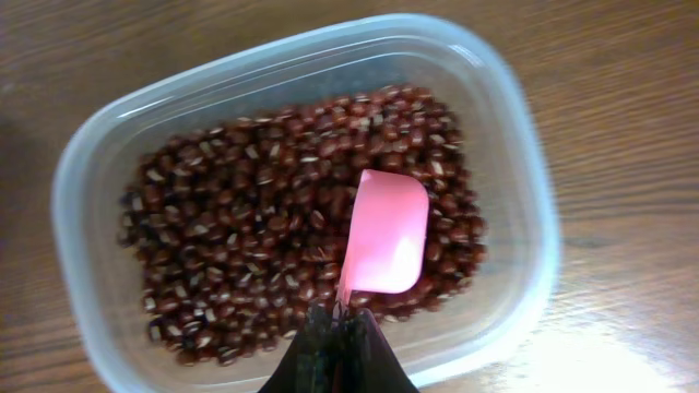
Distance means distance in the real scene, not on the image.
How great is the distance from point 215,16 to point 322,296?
163 millimetres

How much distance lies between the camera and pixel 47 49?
0.206m

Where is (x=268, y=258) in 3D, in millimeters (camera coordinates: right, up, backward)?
(-31, -24, -139)

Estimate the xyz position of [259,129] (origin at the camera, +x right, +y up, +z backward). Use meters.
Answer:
(-0.034, 0.026, -0.139)

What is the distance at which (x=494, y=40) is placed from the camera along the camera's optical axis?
0.181 m

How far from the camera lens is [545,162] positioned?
17.8 centimetres

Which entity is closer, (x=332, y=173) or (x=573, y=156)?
(x=332, y=173)

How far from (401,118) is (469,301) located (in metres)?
0.100

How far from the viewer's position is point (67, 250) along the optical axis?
0.396 feet

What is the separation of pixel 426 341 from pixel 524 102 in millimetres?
131

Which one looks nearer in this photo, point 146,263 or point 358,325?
point 358,325

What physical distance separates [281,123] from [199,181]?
3.9cm

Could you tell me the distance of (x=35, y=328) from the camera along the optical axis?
204 mm

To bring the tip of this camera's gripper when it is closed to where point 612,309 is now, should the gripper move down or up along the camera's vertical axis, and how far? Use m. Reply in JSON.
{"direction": "down", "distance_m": 0.021}

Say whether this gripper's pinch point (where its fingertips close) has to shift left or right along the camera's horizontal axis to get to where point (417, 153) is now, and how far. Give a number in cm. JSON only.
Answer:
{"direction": "right", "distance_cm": 2.8}

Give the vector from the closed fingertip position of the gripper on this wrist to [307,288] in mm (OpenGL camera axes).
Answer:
(-15, -1, -43)

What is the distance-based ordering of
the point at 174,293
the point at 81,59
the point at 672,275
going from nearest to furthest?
the point at 174,293 < the point at 672,275 < the point at 81,59

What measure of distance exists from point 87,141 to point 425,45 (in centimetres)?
12.0

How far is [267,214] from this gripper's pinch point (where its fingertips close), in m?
0.060

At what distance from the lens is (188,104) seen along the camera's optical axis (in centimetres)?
12.4

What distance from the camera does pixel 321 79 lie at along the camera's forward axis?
0.419 ft

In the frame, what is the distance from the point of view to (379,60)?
0.123 metres

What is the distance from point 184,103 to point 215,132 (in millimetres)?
18

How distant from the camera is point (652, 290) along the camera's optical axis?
172 millimetres

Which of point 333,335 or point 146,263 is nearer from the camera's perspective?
point 333,335

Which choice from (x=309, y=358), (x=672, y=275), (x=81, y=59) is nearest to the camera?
(x=309, y=358)

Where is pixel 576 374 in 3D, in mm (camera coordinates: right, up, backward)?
(114, -89, -175)
